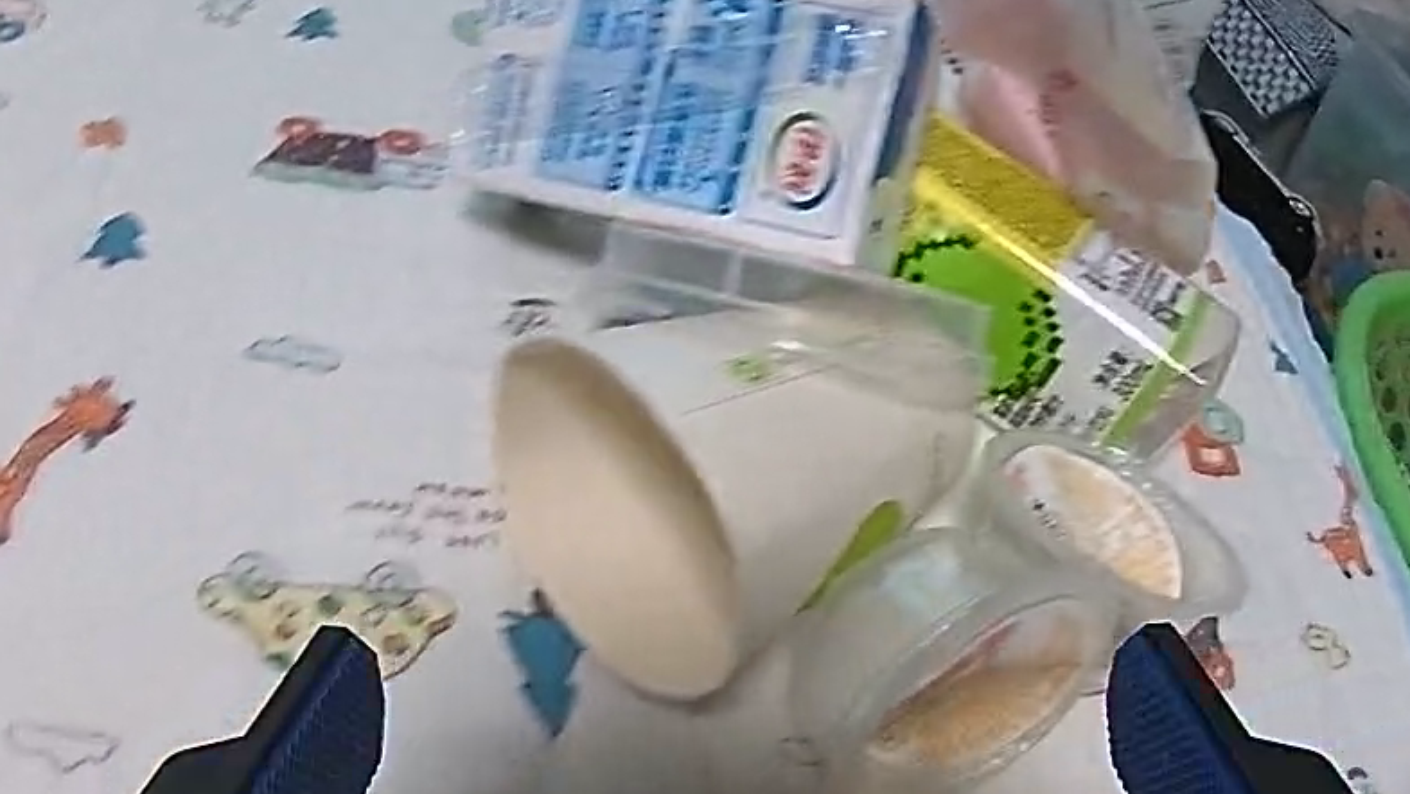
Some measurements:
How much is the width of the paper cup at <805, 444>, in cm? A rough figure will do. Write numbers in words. eight centimetres
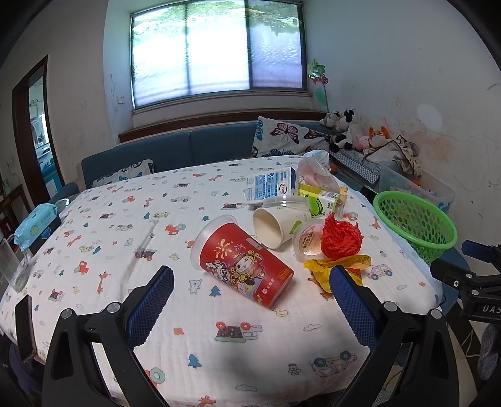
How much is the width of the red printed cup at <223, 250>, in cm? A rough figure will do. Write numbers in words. six centimetres
